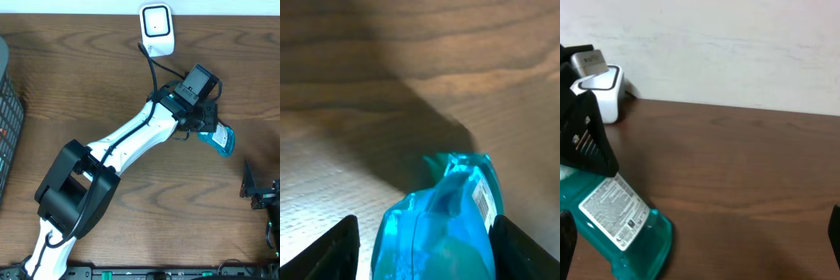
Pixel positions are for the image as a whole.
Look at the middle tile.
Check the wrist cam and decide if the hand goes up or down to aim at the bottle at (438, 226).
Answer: up
